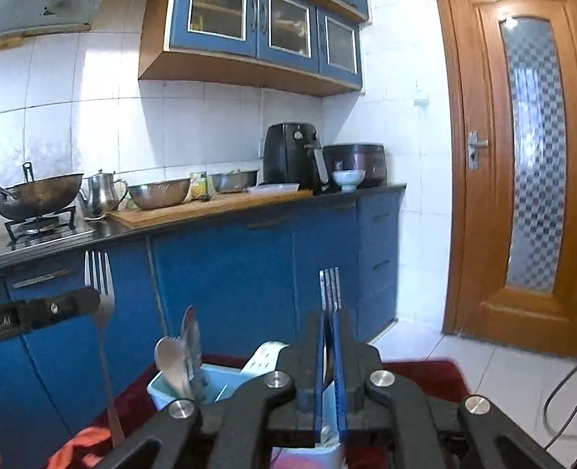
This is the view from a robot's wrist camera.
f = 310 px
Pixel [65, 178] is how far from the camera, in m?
0.654 meters
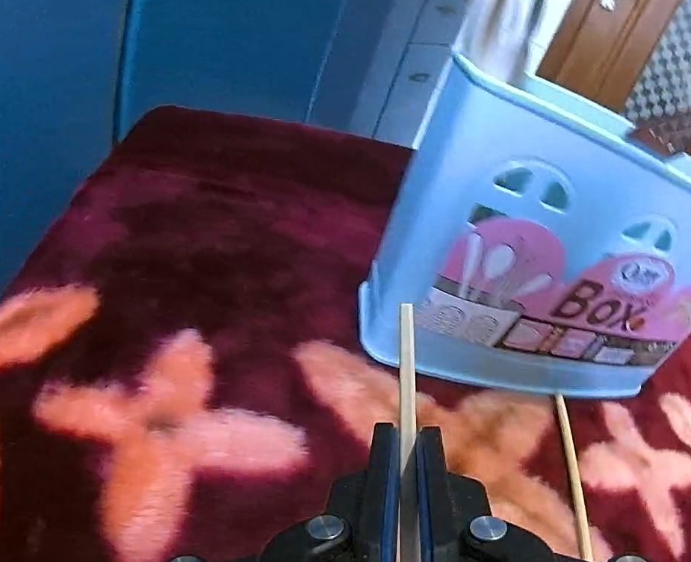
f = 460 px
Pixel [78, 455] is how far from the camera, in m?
0.136 meters
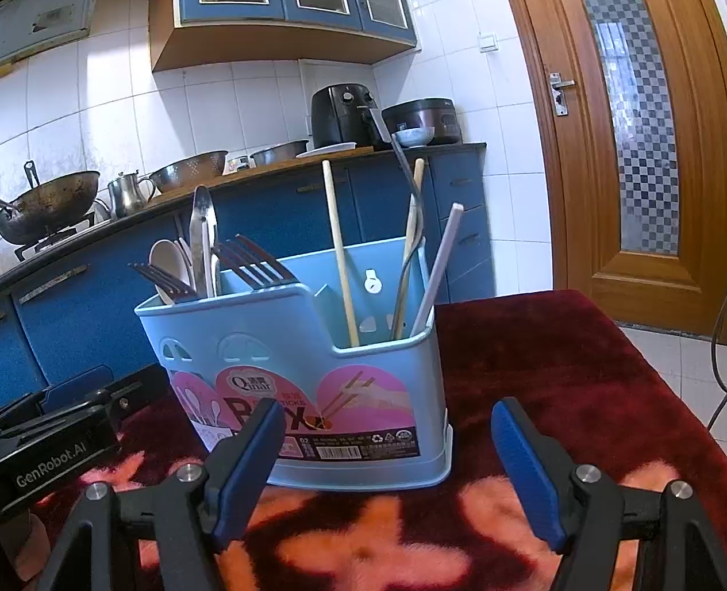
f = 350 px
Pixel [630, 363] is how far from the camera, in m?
0.242 meters
